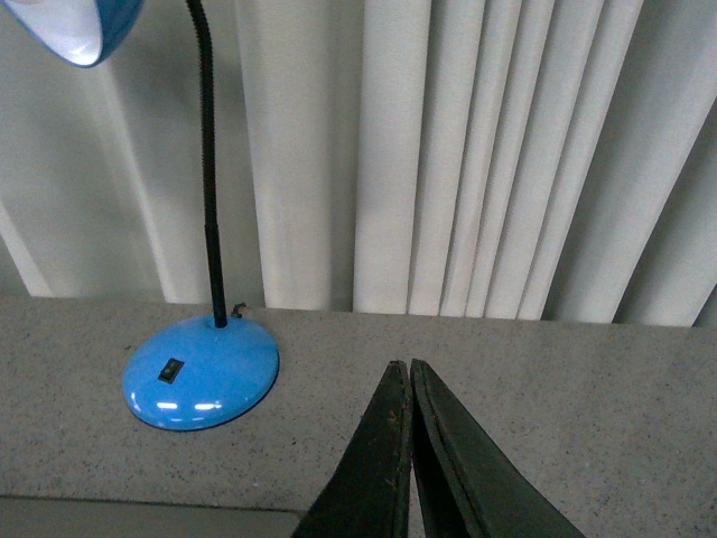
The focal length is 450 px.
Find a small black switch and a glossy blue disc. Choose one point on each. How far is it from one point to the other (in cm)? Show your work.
Small black switch: pixel (173, 367), depth ≈ 37.8 cm
Glossy blue disc: pixel (197, 374), depth ≈ 38.3 cm
Gap across the image ≈ 2.1 cm
Depth gap = 38.3 - 37.8 = 0.5 cm
Total distance = sqrt(gap across the image^2 + depth gap^2) = sqrt(2.1^2 + 0.5^2) = 2.2 cm
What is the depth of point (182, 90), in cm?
39.6
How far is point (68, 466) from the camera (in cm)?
33.6
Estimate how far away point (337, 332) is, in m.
0.48
